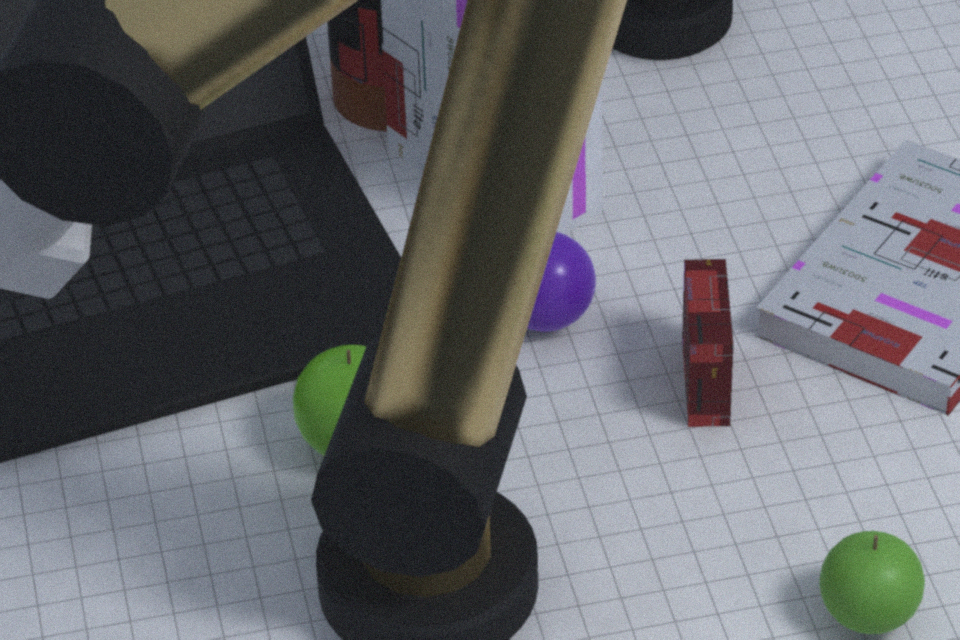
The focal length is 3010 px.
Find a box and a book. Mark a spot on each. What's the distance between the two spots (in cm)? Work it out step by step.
Box: pixel (707, 343), depth ≈ 185.8 cm
Book: pixel (883, 284), depth ≈ 196.4 cm
Offset in the image plane ≈ 12.8 cm
Depth offset = 196.4 - 185.8 = 10.6 cm
Distance = sqrt(offset in the image plane^2 + depth offset^2) = sqrt(12.8^2 + 10.6^2) = 16.6 cm
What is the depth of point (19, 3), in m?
2.043
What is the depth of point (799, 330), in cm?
194.3
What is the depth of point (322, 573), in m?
1.773
